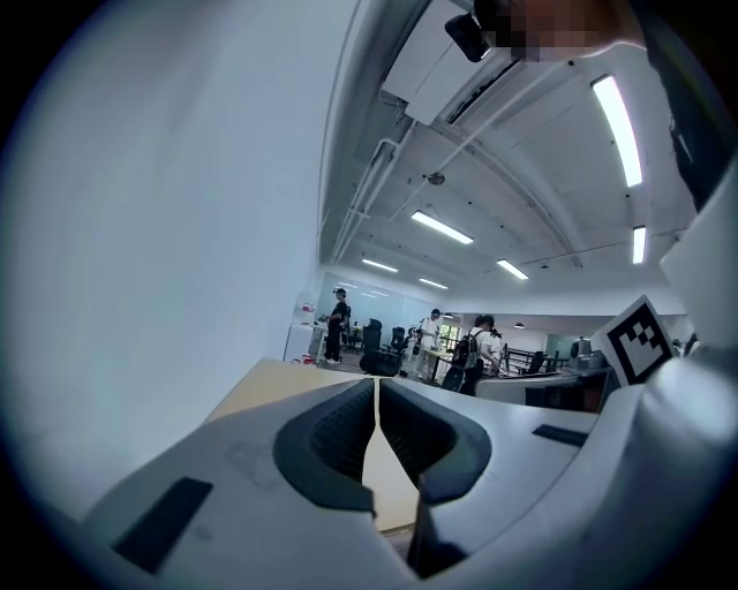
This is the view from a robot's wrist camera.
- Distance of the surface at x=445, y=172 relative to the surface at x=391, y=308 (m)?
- About 3.72 m.
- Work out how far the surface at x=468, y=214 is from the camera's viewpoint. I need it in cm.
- About 306 cm.
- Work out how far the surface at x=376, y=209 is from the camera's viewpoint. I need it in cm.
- About 373 cm.
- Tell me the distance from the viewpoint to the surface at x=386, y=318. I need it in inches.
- About 200 in.
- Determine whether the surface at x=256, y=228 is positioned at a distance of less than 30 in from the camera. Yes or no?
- Yes.
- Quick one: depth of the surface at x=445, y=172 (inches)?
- About 88 in.
